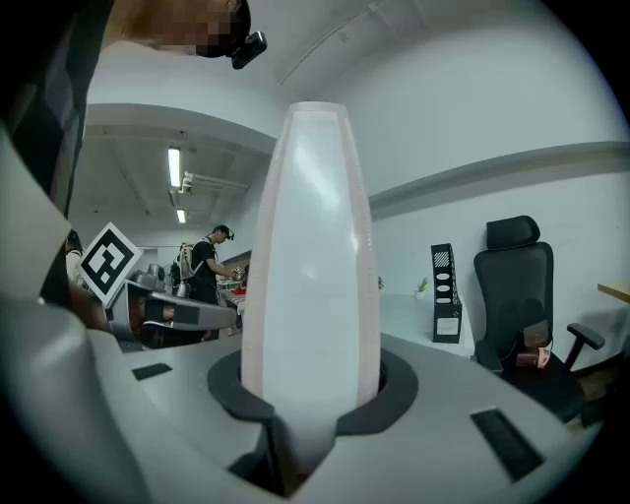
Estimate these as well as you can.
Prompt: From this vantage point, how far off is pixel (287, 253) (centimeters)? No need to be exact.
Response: 7

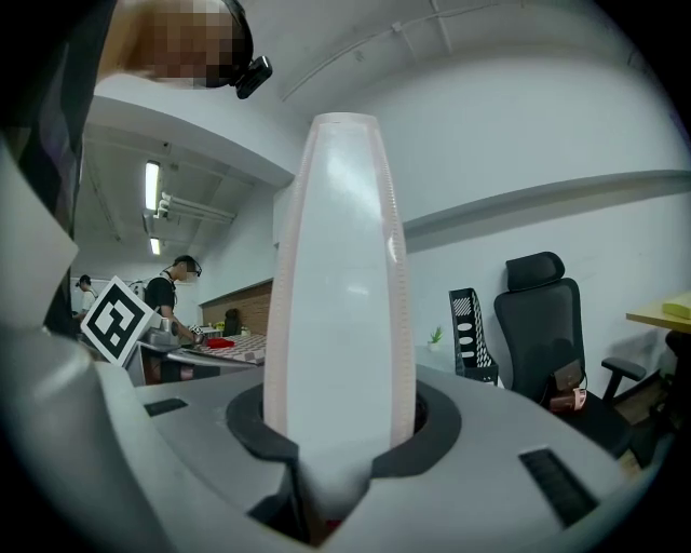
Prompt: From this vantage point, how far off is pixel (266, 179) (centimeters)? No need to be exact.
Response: 121

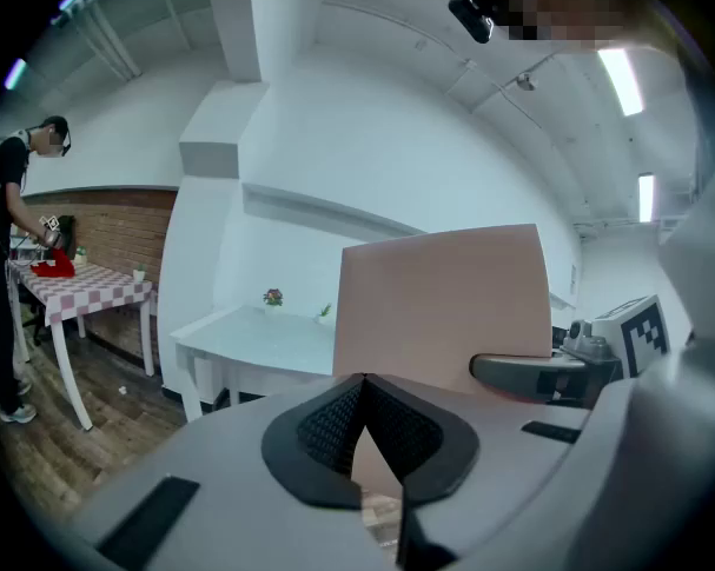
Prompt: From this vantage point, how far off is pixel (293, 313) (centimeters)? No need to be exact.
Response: 114

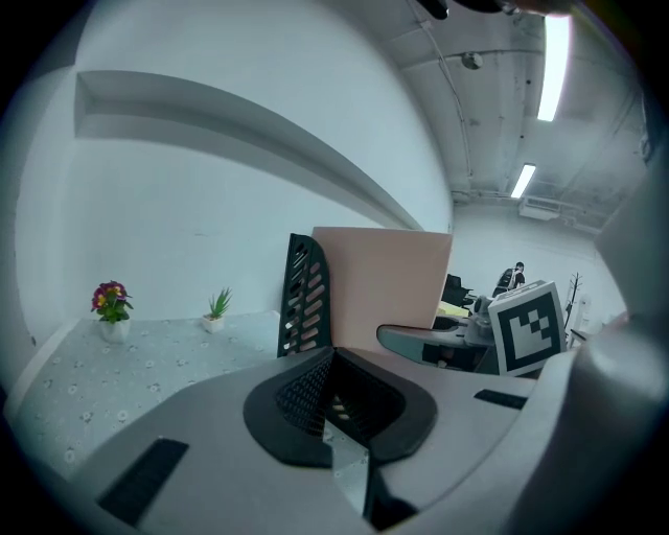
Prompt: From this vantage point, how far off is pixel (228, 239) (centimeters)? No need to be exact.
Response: 51

